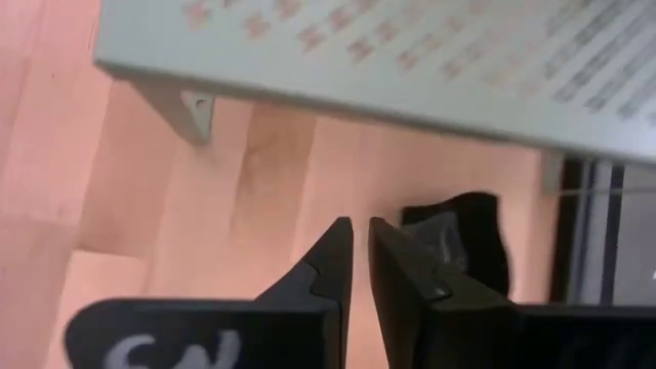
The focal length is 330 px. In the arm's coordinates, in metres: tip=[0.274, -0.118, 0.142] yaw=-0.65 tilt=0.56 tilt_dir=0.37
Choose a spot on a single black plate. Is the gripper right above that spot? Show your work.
Single black plate: pixel (461, 241)
Going straight down, the gripper lands at: (280, 229)
Offset right in the picture ≈ 0.147 m
Offset up in the picture ≈ -0.010 m
Picture right, in the arm's axes = (cos(yaw), sin(yaw)) = (cos(-0.65), sin(-0.65)) = (0.796, -0.605)
Picture up, in the arm's axes = (-sin(yaw), cos(yaw)) = (0.605, 0.796)
Move = offset right × picture right + offset up × picture up = 0.147 × (0.796, -0.605) + (-0.010) × (0.605, 0.796) = (0.111, -0.097) m
Target = tip + move = (0.274, -0.118) + (0.111, -0.097) = (0.385, -0.215) m
Length of the move = √(0.111² + (-0.097)²) = 0.147 m
Lined up (within 0.02 m)? 0.147 ≥ 0.02, so no
